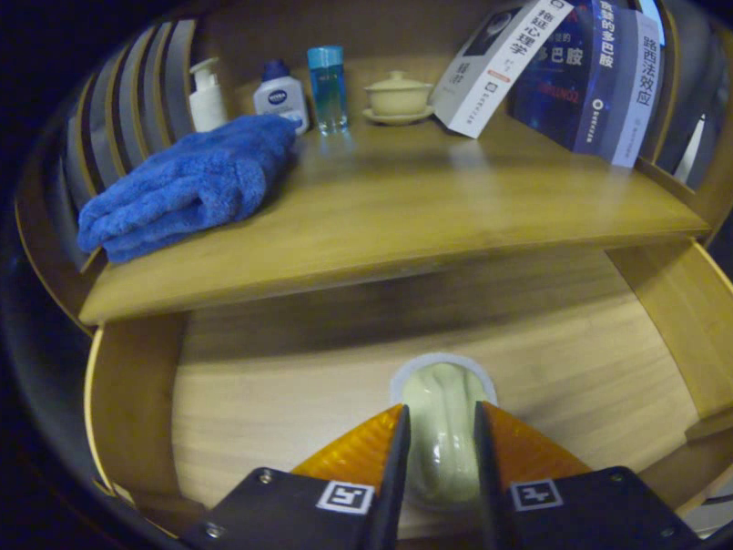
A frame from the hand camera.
### Estimate the distance that separates the countertop at pixel (421, 202) and the drawer at pixel (293, 393). Reply in plain English.
The vector from the countertop at pixel (421, 202) to the drawer at pixel (293, 393) has a length of 183 millimetres.

### distance camera point (594, 188)
Reply in plain English.
The photo places point (594, 188) at a depth of 175 millimetres.

### Would the countertop at pixel (421, 202) be more than 100 millimetres from the camera in this shot? Reply YES or NO.
YES.

